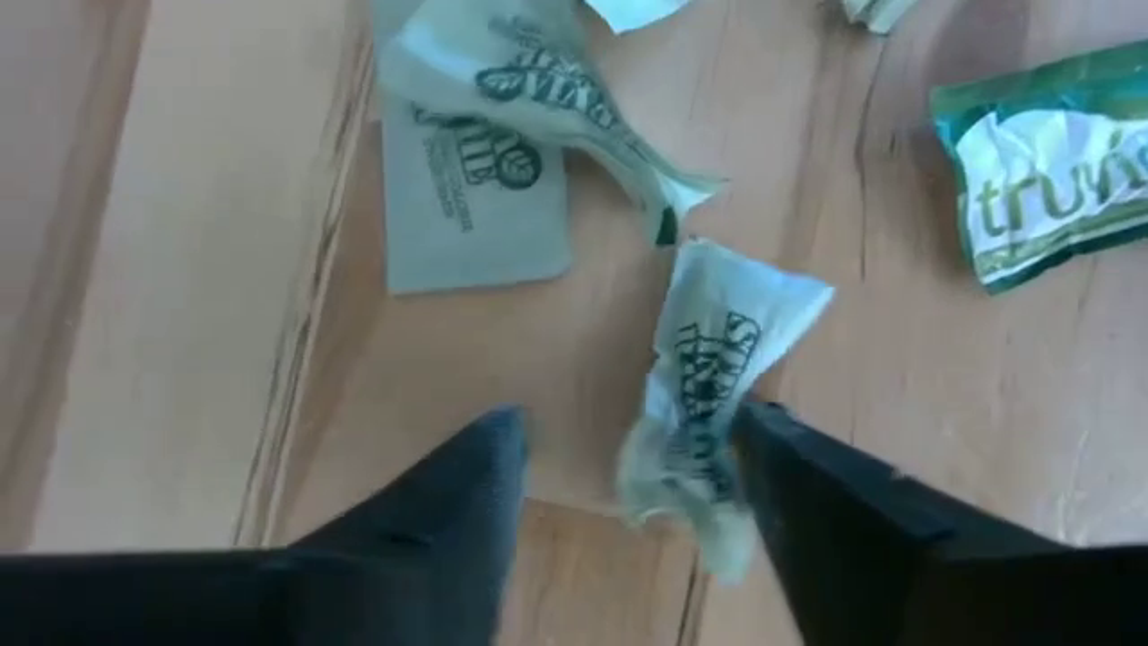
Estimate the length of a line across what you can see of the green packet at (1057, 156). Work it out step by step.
Real size ~ 3.3 cm
Opposite edges: (1037, 69), (1080, 254)
Size in the image = sqrt((1080 - 1037)**2 + (254 - 69)**2) = 190 px
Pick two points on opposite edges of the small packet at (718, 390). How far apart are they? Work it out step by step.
Real size ~ 4.2 cm
Opposite edges: (680, 515), (759, 262)
Size in the image = sqrt((759 - 680)**2 + (515 - 262)**2) = 265 px
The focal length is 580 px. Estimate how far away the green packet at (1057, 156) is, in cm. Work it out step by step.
Distance from the camera = focal length * real size / size in the image = 580 * 3.3 / 190 = 10.1 cm
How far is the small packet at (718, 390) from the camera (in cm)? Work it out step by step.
Distance from the camera = focal length * real size / size in the image = 580 * 4.2 / 265 = 9.2 cm
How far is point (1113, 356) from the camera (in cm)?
10.8
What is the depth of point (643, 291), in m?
0.10
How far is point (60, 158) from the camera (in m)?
0.10
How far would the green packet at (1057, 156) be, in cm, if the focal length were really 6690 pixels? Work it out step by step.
Distance from the camera = focal length * real size / size in the image = 6690 * 3.3 / 190 = 116.2 cm
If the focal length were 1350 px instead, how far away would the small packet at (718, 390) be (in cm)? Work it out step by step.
Distance from the camera = focal length * real size / size in the image = 1350 * 4.2 / 265 = 21.4 cm
